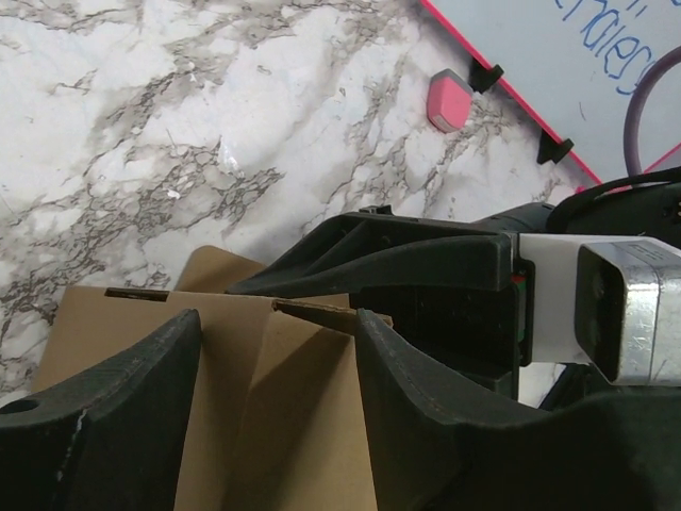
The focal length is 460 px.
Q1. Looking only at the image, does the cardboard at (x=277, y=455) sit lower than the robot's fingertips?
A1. yes

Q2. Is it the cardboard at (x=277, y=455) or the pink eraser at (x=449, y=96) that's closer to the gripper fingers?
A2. the cardboard

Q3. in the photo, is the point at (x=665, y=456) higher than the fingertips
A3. no

